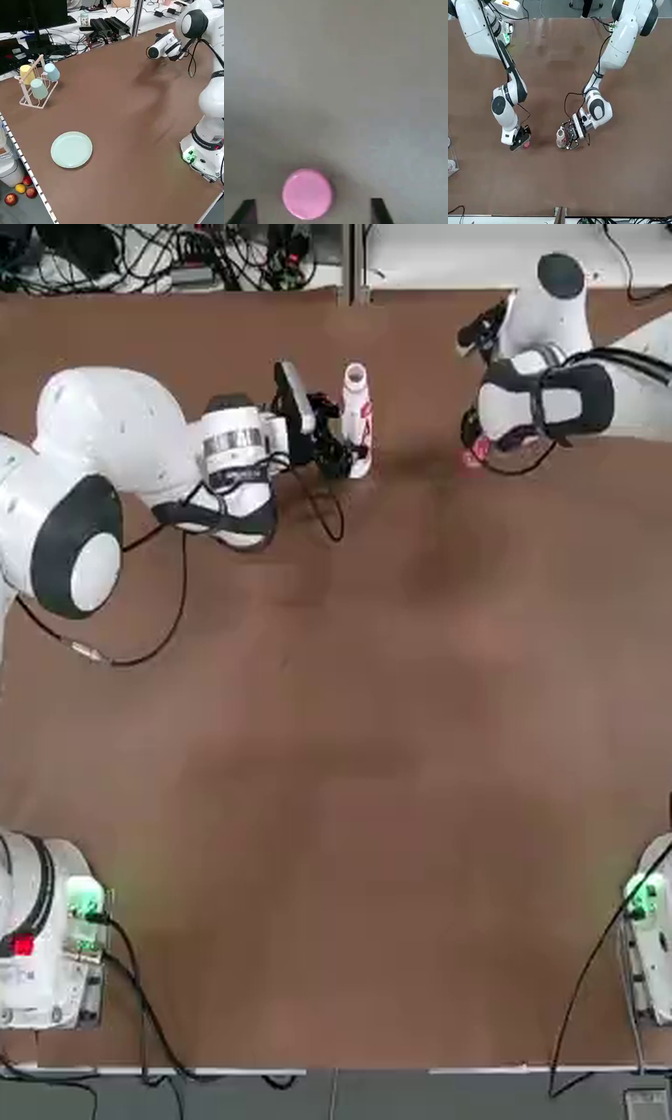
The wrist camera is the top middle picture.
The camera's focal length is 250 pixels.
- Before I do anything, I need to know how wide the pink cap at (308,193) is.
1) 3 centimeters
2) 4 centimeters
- 2
